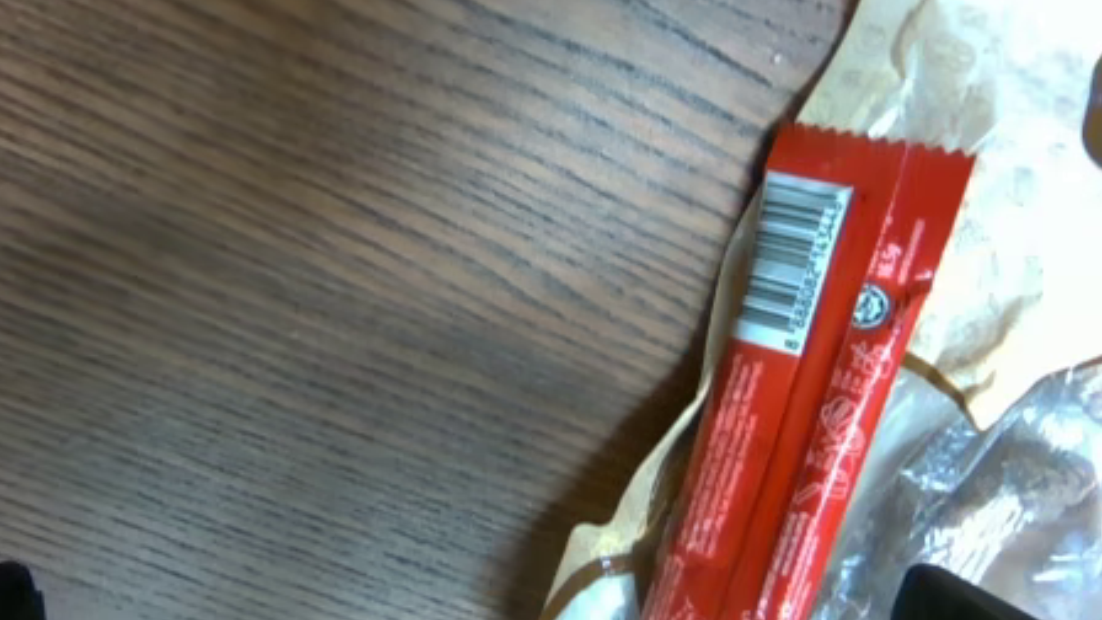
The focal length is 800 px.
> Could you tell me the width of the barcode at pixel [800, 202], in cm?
~1.3 cm.
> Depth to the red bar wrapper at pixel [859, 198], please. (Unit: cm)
~14.5 cm.
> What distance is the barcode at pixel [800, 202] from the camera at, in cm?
~15.0 cm.
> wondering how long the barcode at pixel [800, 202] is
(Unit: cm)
~3.2 cm.
